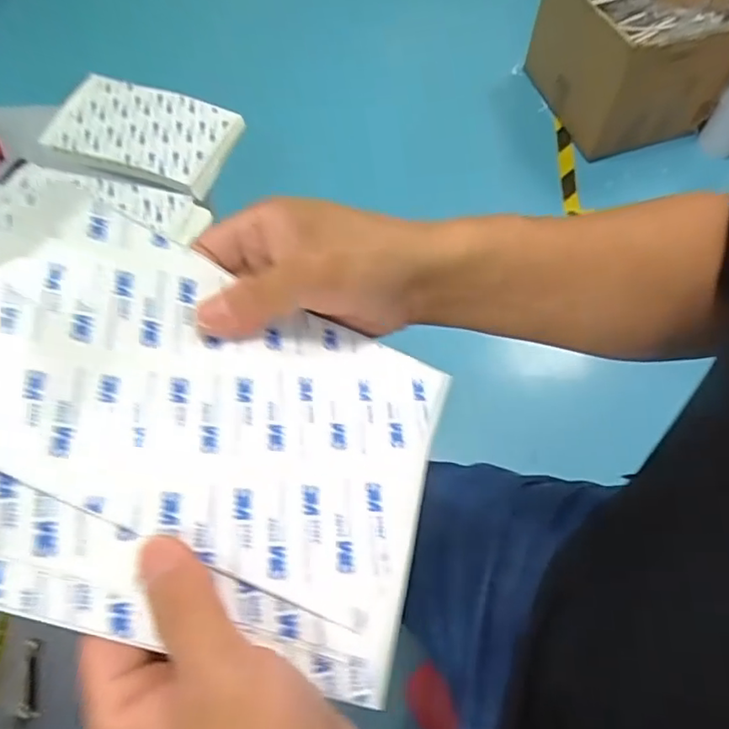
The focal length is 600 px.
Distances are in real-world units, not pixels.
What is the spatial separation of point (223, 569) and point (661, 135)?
1618 mm

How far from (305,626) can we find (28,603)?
9.7cm

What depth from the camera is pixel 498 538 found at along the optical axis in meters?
0.483

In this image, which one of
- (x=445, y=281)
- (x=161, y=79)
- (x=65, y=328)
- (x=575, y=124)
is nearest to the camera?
(x=65, y=328)

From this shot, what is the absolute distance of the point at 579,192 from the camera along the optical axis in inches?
56.03

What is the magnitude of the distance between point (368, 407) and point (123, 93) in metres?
0.653

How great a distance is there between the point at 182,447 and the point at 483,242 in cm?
17.9

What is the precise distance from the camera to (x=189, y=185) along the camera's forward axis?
68.3 centimetres

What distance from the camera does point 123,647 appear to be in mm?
208

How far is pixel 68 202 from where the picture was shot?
0.661m

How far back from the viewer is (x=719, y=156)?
147.5 cm

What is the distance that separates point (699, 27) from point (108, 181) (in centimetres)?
143.6

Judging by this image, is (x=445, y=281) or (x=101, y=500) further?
(x=445, y=281)

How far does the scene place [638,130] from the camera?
1.434 m

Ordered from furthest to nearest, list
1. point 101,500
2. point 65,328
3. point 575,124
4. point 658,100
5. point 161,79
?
point 161,79, point 575,124, point 658,100, point 65,328, point 101,500

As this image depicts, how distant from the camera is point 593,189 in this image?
1430 millimetres

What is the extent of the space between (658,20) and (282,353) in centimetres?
161.5

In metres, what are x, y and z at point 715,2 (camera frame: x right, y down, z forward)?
(0.839, -0.865, 1.425)

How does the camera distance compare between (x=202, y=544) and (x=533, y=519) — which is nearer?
(x=202, y=544)

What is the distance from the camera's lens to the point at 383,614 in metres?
0.233

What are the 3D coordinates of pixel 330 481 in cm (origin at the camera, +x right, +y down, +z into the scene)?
(-1.4, 4.9, 25.0)

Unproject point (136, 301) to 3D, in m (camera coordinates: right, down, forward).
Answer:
(-0.101, -0.028, 0.266)

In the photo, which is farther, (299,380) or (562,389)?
(562,389)
